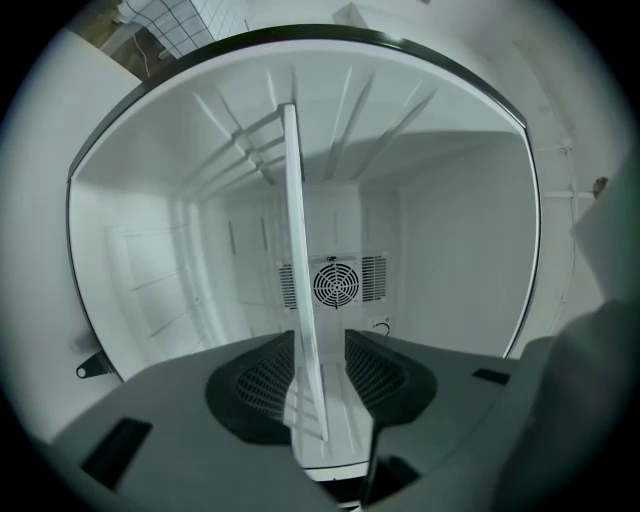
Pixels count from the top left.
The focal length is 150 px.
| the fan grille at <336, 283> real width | 0.082m |
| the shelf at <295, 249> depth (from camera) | 0.077m |
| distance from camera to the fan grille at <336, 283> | 0.259m |
